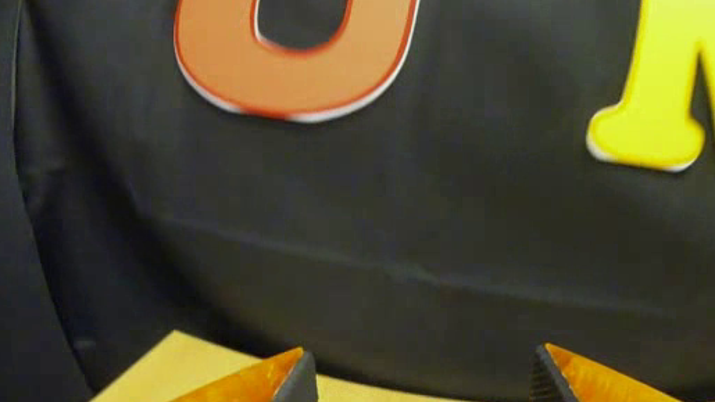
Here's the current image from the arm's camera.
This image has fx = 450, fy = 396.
Relative to the camera, pixel column 246, row 280 sits at a depth of 44.7 cm.
By my estimate, pixel column 301, row 340 is 45.7 cm from the camera.
Measured in 3D, the distance from pixel column 174, row 71 to pixel column 301, row 340 is 33.7 cm.
Looking through the camera, pixel column 88, row 99 is about 42.8 cm away.
Pixel column 451, row 49 appears at a camera distance of 31.7 cm.
In terms of distance to the camera, between pixel column 174, row 71 and pixel column 658, row 219 the larger belongs to pixel column 174, row 71.
Pixel column 301, row 76 has a depth from the camera of 36.3 cm.
Pixel column 451, row 49 and pixel column 246, row 280 sit about 32.1 cm from each other.
